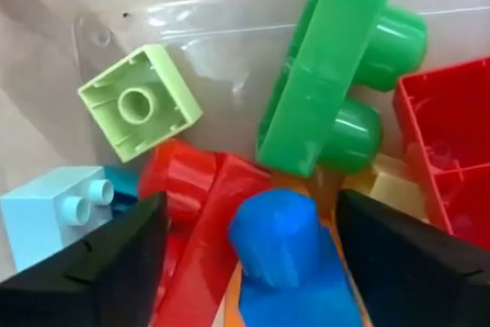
**Question:** Needed: the hand-frame displacement taking the fingertips to the blue block at pixel column 277, row 245. Use inches.
**Answer:** right 0.2in / down 0.1in / back 0.5in

